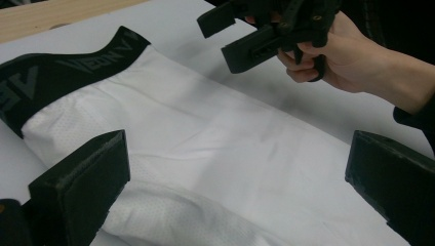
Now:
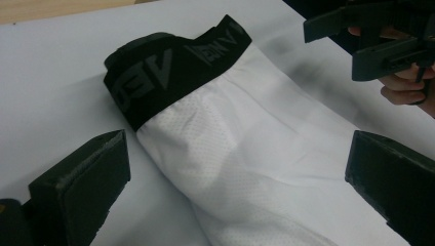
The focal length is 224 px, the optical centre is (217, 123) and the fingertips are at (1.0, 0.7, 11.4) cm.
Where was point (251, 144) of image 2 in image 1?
[137, 131]
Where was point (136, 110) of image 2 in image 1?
[10, 120]
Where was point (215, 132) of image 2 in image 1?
[91, 126]
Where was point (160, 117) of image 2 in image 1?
[30, 122]
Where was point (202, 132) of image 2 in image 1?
[71, 127]
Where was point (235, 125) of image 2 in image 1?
[119, 118]
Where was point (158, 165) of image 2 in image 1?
[41, 159]
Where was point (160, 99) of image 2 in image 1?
[28, 108]
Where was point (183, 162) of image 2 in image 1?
[53, 153]
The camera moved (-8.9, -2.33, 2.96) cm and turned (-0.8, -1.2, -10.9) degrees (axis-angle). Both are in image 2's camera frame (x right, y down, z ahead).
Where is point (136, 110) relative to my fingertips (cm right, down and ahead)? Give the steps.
Match in image 1: (10, 120)
Lens distortion: small
Corrected for the turn = (10, 120) rotated by (0.8, 1.2, 10.9) degrees = (23, 79)
Disparity in x = 23 - 136 = -113 px
Pixels from centre = 23 - 217 = -194 px
Depth = (focal length × move right - pixels from centre × move ahead) / disparity = (224 × (-8.9) - (-194) × 2.96) / (-113) = (-1993.6 - (-574.24)) / (-113) = -1419.36 / (-113) = 12.6 cm
Right of the camera = (x - centre x) × depth / focal length = (136 - 217) × 12.6 / 224 = -4.6 cm
Down from the camera = (y - centre y) × depth / focal length = (110 - 123) × 12.6 / 224 = -0.7 cm
From the fingertips = (right, down, depth) - fingertips = (-4.6, -0.7, 12.6) - (1.0, 0.7, 11.4) = (-5.6, -1.4, 1.2) cm
If I closed now, would that point be between the fingertips? no
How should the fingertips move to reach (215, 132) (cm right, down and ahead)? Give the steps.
Match in image 1: (91, 126)
Lens distortion: small
Corrected for the turn = (91, 126) rotated by (0.8, 1.2, 10.9) degrees = (99, 100)
Disparity in x = 99 - 215 = -116 px
Pixels from centre = 99 - 217 = -118 px
Depth = (focal length × move right - pixels from centre × move ahead) / disparity = (224 × (-8.9) - (-118) × 2.96) / (-116) = (-1993.6 - (-349.28)) / (-116) = -1644.32 / (-116) = 14.2 cm
Right of the camera = (x - centre x) × depth / focal length = (215 - 217) × 14.2 / 224 = -0.1 cm
Down from the camera = (y - centre y) × depth / focal length = (132 - 123) × 14.2 / 224 = 0.6 cm
From the fingertips = (right, down, depth) - fingertips = (-0.1, 0.6, 14.2) - (1.0, 0.7, 11.4) = (-1.1, -0.1, 2.8) cm
If I closed now, would that point be between the fingertips? no
